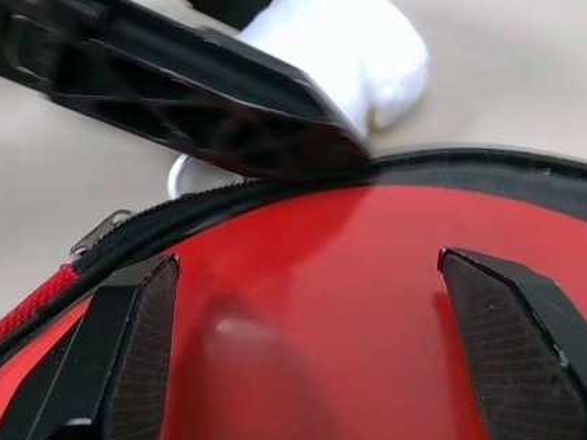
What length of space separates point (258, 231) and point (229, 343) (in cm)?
2.8

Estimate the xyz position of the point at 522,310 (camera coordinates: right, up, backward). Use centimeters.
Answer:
(3.1, -1.2, -7.7)

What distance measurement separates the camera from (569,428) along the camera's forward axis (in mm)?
66

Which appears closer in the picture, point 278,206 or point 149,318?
point 149,318

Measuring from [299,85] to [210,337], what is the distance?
0.183 ft

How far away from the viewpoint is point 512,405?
79 mm

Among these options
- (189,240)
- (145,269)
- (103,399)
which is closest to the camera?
(103,399)

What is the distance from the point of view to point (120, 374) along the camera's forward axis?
0.216 ft

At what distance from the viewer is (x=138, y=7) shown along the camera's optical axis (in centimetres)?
10.7

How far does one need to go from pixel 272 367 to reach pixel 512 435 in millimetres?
45

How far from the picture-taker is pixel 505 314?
3.21 inches

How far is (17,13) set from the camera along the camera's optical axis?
0.345 feet

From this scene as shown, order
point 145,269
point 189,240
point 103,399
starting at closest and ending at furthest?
point 103,399 → point 145,269 → point 189,240

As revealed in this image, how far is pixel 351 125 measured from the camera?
0.132 metres

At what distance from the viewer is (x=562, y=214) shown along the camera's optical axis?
0.125 m

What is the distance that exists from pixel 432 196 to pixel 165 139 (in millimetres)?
63

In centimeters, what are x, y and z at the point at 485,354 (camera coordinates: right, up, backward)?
(3.0, -2.1, -8.9)

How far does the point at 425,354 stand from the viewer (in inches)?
4.12

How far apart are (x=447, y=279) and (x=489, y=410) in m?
0.027

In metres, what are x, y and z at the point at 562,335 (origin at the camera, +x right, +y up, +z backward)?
(0.034, -0.015, -0.071)

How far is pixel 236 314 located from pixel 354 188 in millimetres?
44

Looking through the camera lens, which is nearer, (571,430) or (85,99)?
(571,430)

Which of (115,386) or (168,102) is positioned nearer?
(115,386)
